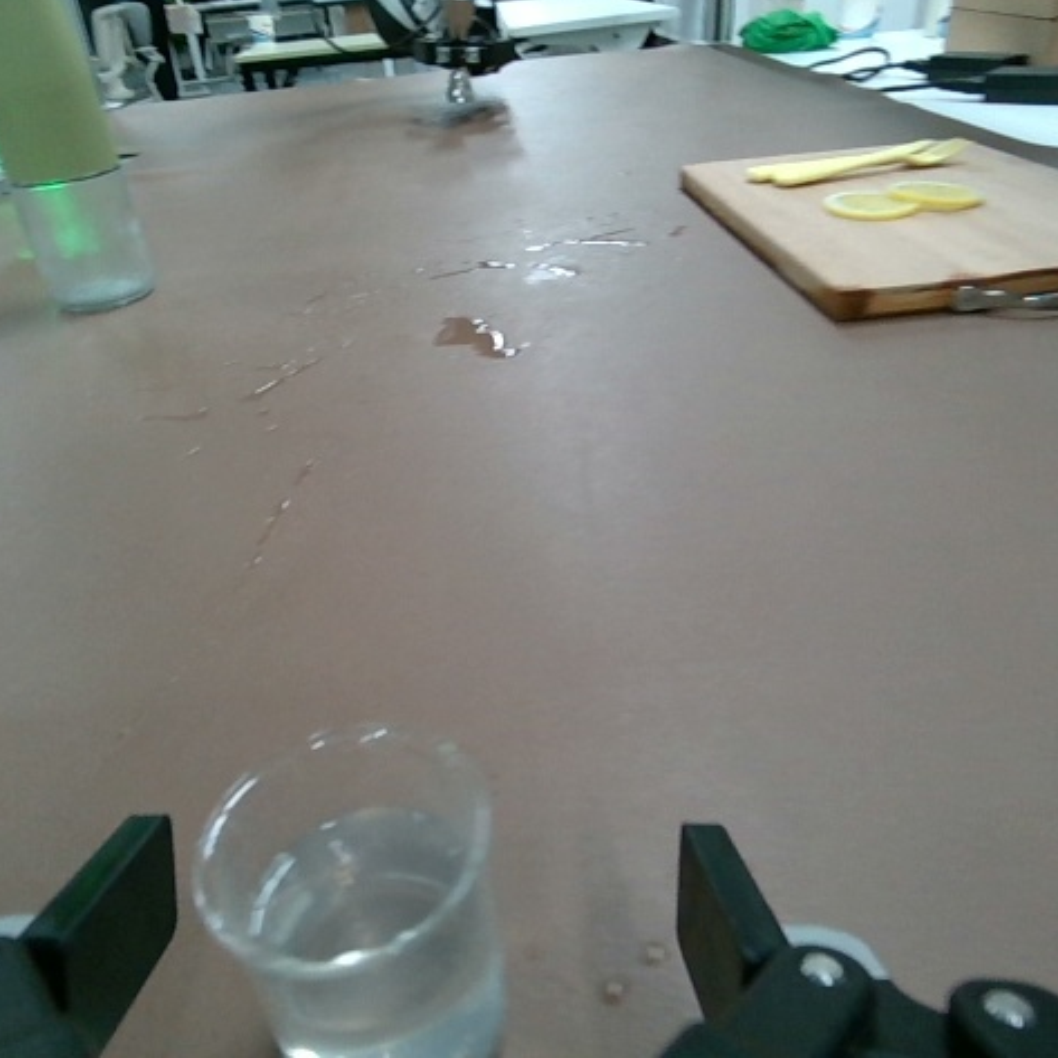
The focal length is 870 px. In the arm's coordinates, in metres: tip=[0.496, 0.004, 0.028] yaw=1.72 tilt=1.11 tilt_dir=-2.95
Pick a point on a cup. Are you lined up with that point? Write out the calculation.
Cup: at (356, 902)
Going straight down, the gripper lands at: (441, 878)
Error right in the image ≈ -0.022 m
Error up in the image ≈ 0.008 m, after correcting for the viewing angle (in raw pixels, the point is below the landing spot)
Image right, in the arm's axes = (cos(yaw), sin(yaw)) = (cos(1.72), sin(1.72)) = (-0.149, 0.989)
Image up, in the arm's axes = (-sin(yaw), cos(yaw)) = (-0.989, -0.149)
Move = error right × image right + error up × image up = -0.022 × (-0.149, 0.989) + 0.008 × (-0.989, -0.149) = (-0.005, -0.023) m
Target = tip + move = (0.496, 0.004) + (-0.005, -0.023) = (0.491, -0.019) m
Length of the move = √((-0.005)² + (-0.023)²) = 0.024 m
Lined up (within 0.02 m)? 0.024 ≥ 0.02, so no
